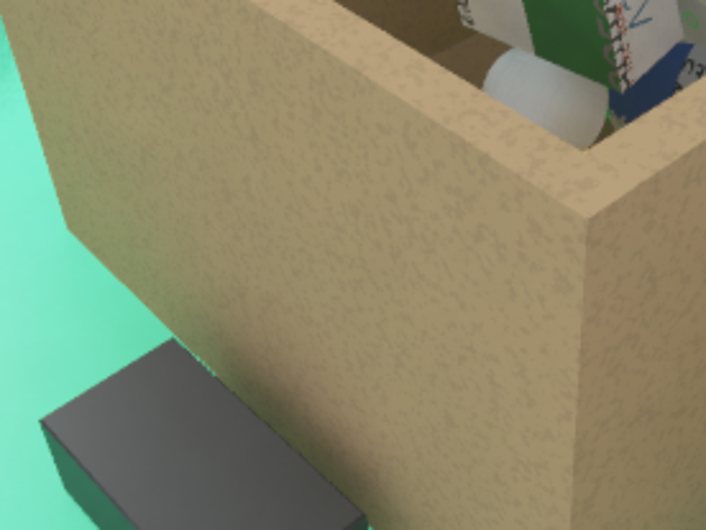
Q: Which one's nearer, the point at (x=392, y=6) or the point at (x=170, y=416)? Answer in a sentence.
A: The point at (x=170, y=416) is closest.
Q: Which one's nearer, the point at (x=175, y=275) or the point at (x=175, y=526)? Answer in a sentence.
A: The point at (x=175, y=526) is closest.
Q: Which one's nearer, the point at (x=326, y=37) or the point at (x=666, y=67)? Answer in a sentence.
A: The point at (x=326, y=37) is closest.
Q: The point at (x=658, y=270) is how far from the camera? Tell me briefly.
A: Approximately 228 mm.
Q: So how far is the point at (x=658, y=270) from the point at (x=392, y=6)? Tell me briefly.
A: Around 300 mm.
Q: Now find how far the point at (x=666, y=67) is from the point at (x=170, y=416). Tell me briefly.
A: Around 204 mm.
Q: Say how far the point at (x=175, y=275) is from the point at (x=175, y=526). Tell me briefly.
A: Looks like 93 mm.
